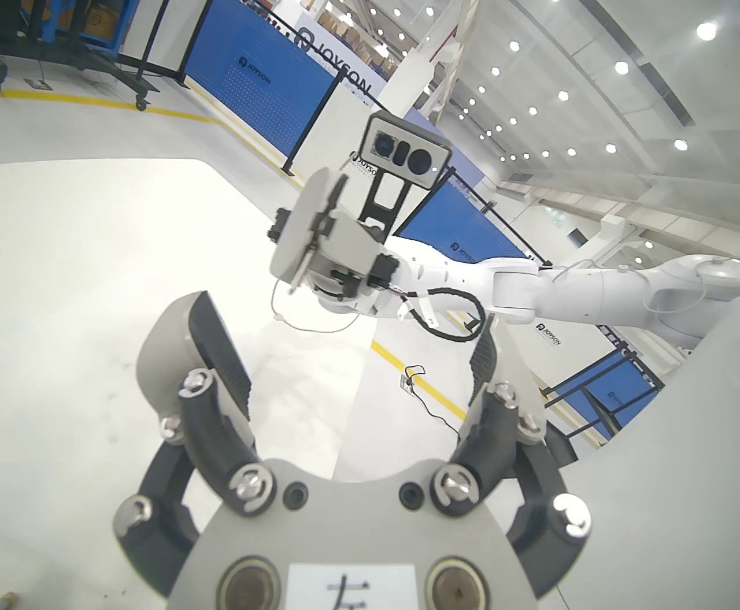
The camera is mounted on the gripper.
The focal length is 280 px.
Find the distance between the spot at x=511, y=142 and the camera.
Options: 19.54 m | 5.87 m | 3.22 m | 10.71 m
Answer:
5.87 m
What depth would a depth sensor at the camera report for the spot at x=637, y=114?
Options: 2.05 m | 3.37 m | 1.25 m
Answer:
3.37 m
Distance, the spot at x=336, y=368 to the spot at x=256, y=196?
Options: 3.22 m | 2.27 m
Answer:
2.27 m
How far apart are the spot at x=517, y=50 and the spot at x=566, y=19 in real space, point to point?
Options: 1.13 m | 0.70 m
Answer:
1.13 m
Depth of the spot at x=411, y=400 from the viewer?
Options: 7.79 m | 1.82 m | 16.12 m | 3.76 m
Answer:
1.82 m
How far is the spot at x=256, y=196 from where the picture was taken?
Options: 1.40 m | 2.35 m
Answer:
2.35 m
camera to the spot at x=517, y=50 distance pls
Options: 7.81 m | 3.93 m
Answer:
3.93 m
